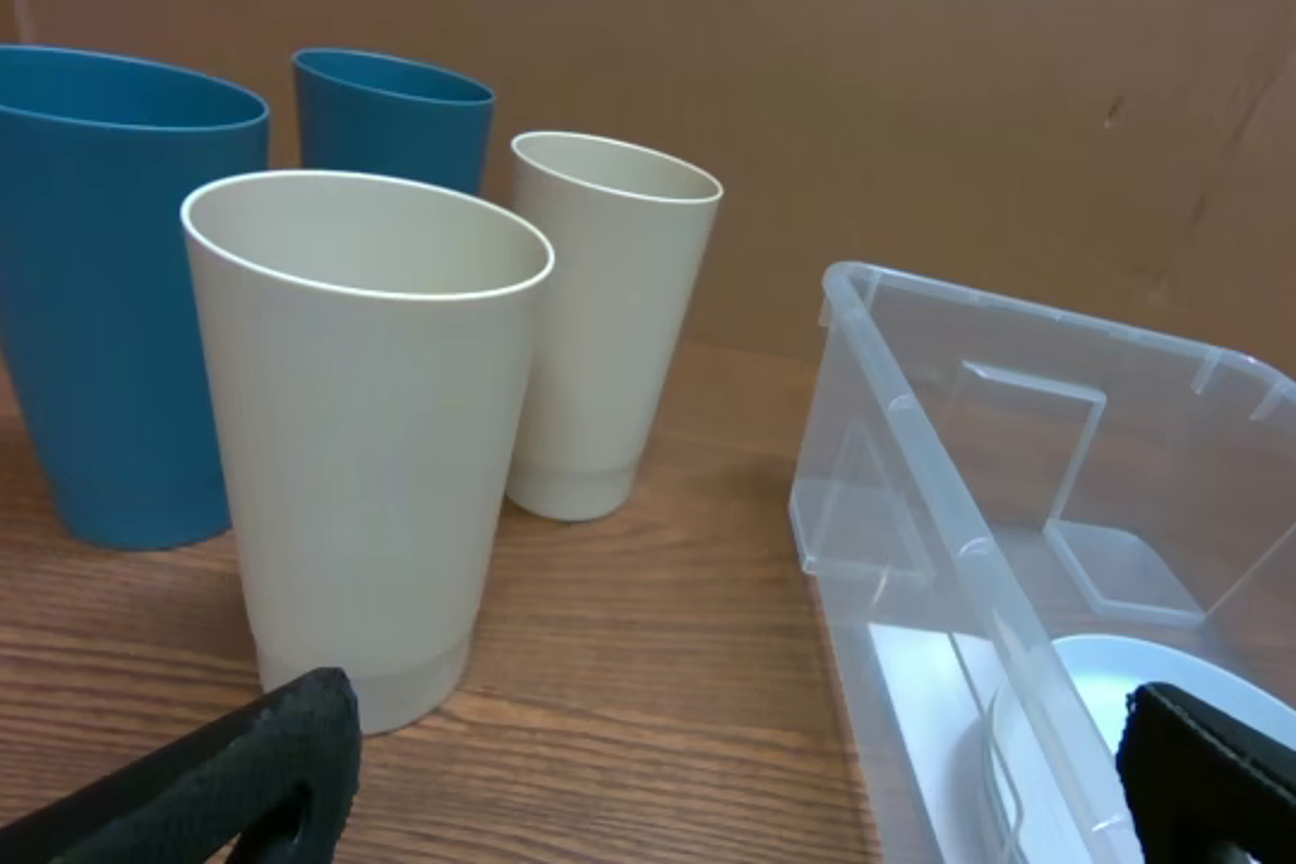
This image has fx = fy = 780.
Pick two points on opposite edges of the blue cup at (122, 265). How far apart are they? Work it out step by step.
Physical size ≈ 17.9 cm
Endpoints: (122, 58), (122, 545)
Size in the image = 545 - 58 = 487 px
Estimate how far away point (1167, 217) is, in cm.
58.9
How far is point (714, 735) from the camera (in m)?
0.298
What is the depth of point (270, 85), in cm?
52.1
